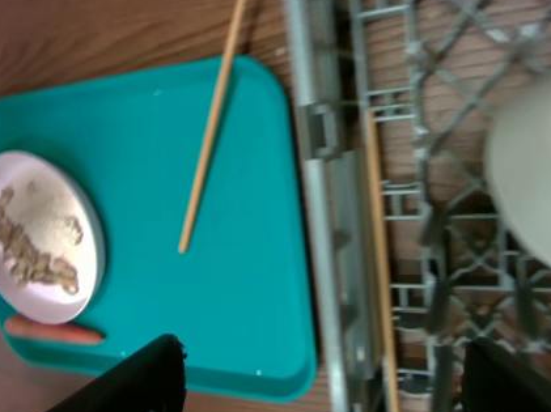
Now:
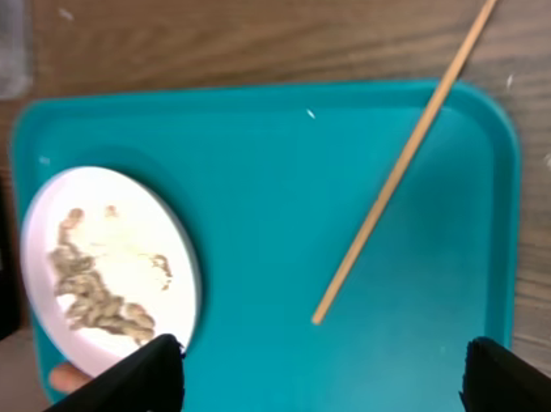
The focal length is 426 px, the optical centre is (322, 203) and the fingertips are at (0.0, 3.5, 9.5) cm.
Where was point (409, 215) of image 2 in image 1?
[231, 161]
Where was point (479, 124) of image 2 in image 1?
[265, 87]
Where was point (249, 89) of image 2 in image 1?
[111, 78]
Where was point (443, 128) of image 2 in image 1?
[243, 92]
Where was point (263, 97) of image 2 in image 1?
[123, 83]
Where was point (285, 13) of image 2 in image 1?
[131, 19]
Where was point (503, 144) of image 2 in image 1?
[280, 100]
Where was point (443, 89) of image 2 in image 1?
[226, 60]
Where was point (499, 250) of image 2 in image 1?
[290, 179]
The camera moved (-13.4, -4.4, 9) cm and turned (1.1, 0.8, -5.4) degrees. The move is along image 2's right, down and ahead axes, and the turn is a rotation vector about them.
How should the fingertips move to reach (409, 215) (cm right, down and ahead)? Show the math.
Same point in image 1: (231, 161)
Lens distortion: small
With the camera's turn undone = (231, 161) rotated by (-1.1, -0.8, 5.4) degrees = (229, 160)
Disparity in x = 229 - 409 = -180 px
Pixels from centre = 229 - 322 = -93 px
Depth = (focal length * move right - pixels from centre * move ahead) / disparity = (426 * (-13.4) - (-93) * 9) / (-180) = (-5708.4 - (-837)) / (-180) = -4871.4 / (-180) = 27.1 cm
Right of the camera = (x - centre x) * depth / focal length = (409 - 322) * 27.1 / 426 = 5.5 cm
Down from the camera = (y - centre y) * depth / focal length = (215 - 203) * 27.1 / 426 = 0.8 cm
Offset = (right, down, depth) - fingertips = (5.5, 0.8, 27.1) - (0.0, 3.5, 9.5) = (5.5, -2.7, 17.6) cm
If I closed now, would that point be between the fingertips? no
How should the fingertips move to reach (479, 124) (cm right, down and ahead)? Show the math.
Same point in image 1: (265, 87)
Lens distortion: small
With the camera's turn undone = (265, 87) rotated by (-1.1, -0.8, 5.4) degrees = (270, 90)
Disparity in x = 270 - 479 = -209 px
Pixels from centre = 270 - 322 = -52 px
Depth = (focal length * move right - pixels from centre * move ahead) / disparity = (426 * (-13.4) - (-52) * 9) / (-209) = (-5708.4 - (-468)) / (-209) = -5240.4 / (-209) = 25.1 cm
Right of the camera = (x - centre x) * depth / focal length = (479 - 322) * 25.1 / 426 = 9.3 cm
Down from the camera = (y - centre y) * depth / focal length = (124 - 203) * 25.1 / 426 = -4.7 cm
Offset = (right, down, depth) - fingertips = (9.3, -4.7, 25.1) - (0.0, 3.5, 9.5) = (9.3, -8.2, 15.6) cm
If I closed now, would that point be between the fingertips? no
